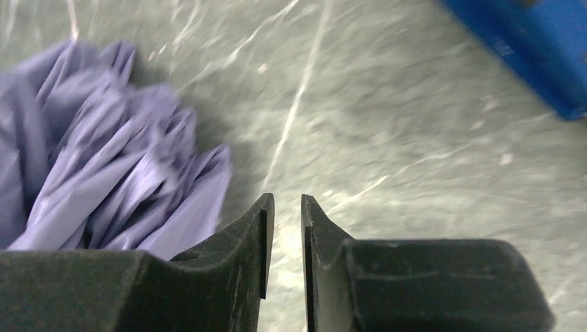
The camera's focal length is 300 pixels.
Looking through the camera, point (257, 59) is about 22.7 cm away.
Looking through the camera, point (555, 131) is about 20.3 cm away.
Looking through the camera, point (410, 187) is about 22.5 cm away.
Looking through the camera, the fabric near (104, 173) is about 16.2 cm away.
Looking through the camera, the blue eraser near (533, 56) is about 18.0 cm away.
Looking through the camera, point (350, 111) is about 22.3 cm away.
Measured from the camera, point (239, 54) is 22.9 cm away.
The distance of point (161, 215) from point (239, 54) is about 13.0 cm.
